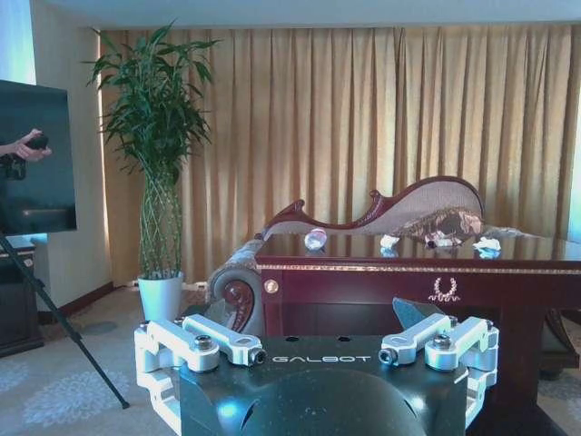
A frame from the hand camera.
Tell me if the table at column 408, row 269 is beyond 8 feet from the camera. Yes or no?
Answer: No
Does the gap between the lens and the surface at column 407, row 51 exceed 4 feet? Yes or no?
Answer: Yes
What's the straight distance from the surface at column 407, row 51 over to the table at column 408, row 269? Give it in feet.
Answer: 8.7 feet
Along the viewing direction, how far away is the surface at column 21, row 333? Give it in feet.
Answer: 7.2 feet
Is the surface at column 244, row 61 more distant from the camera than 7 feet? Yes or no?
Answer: Yes
